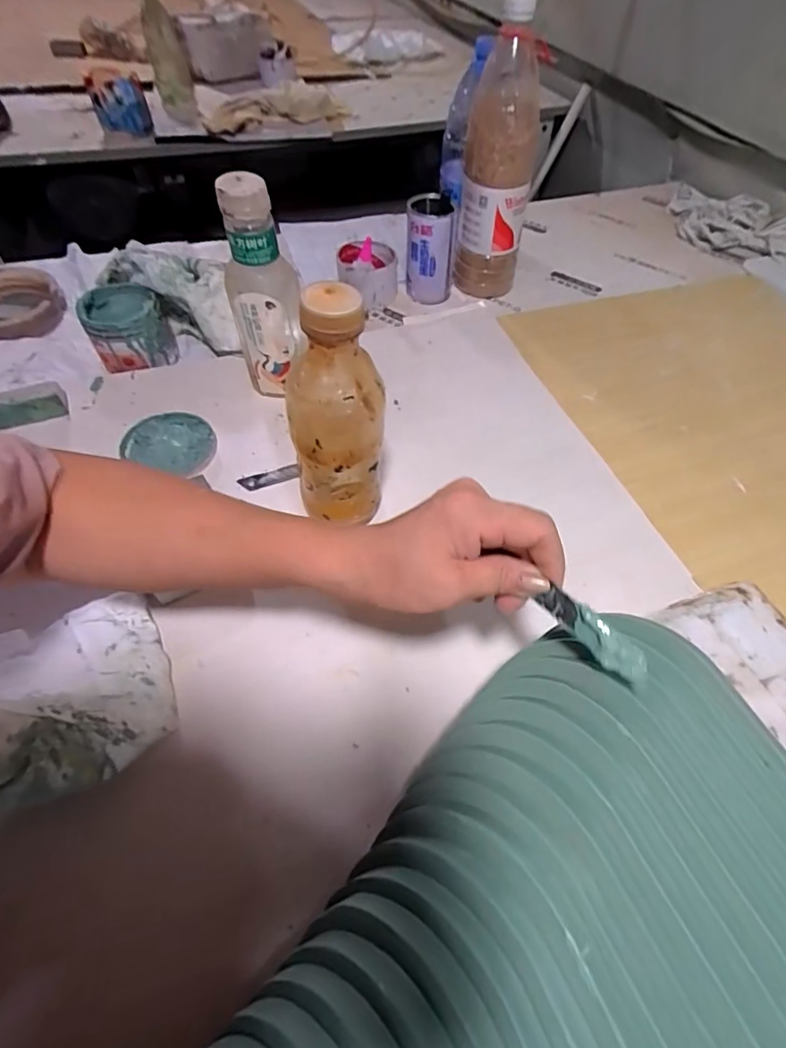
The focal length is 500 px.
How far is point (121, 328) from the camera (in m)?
0.53
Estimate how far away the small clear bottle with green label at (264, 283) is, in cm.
47.8
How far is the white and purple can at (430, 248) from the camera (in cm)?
67.6
